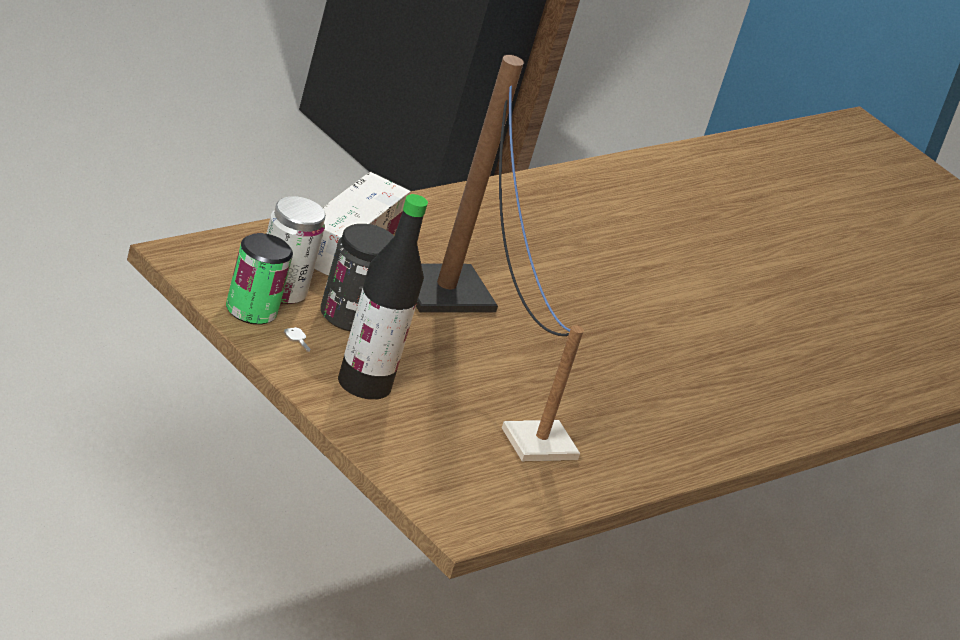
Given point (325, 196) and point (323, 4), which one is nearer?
point (325, 196)

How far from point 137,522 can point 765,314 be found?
105.1 cm

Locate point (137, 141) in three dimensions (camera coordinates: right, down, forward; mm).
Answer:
(-666, -347, 5555)

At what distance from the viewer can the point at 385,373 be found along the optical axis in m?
3.901

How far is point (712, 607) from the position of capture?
4.759m

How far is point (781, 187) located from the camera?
15.605ft

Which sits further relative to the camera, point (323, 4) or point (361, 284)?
point (323, 4)

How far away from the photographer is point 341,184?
18.434ft

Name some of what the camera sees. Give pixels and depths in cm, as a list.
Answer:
- can (259, 278): 395.5 cm
- jar (302, 239): 400.1 cm

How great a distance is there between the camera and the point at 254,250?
12.966ft

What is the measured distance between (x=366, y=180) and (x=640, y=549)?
36.80 inches

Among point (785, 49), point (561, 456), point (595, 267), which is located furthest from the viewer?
point (785, 49)

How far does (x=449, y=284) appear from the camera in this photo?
13.712 feet

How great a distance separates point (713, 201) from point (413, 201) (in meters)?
0.985

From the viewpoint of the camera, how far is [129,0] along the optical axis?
6.038 m

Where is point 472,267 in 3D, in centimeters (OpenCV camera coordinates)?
(-1.1, -7.8, 425.3)

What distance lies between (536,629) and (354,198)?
815 millimetres

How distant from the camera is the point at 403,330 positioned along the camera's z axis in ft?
12.701
